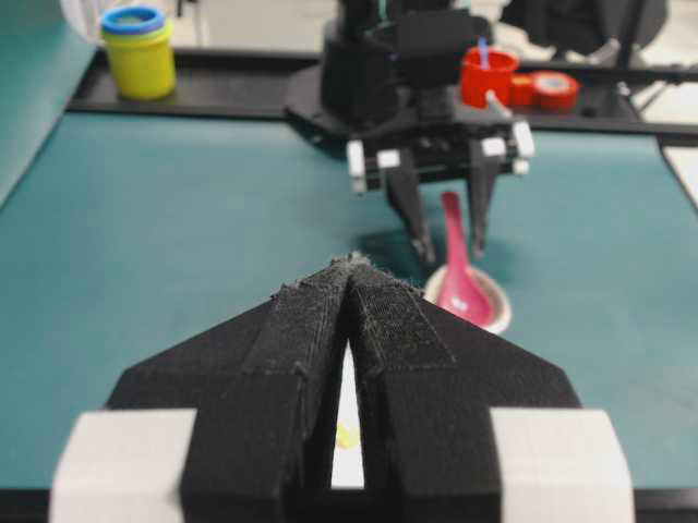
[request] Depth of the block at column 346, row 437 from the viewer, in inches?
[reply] Close to 11.8 inches.
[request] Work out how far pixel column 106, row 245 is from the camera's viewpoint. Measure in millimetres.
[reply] Close to 424 millimetres.
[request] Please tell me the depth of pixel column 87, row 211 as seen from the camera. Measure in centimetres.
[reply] It's roughly 45.5 centimetres from the lens.
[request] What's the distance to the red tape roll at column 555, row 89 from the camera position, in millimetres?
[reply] About 590 millimetres from the camera.
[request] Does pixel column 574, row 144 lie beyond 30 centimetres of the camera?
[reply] Yes.
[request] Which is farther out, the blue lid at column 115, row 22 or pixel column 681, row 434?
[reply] The more distant is the blue lid at column 115, row 22.
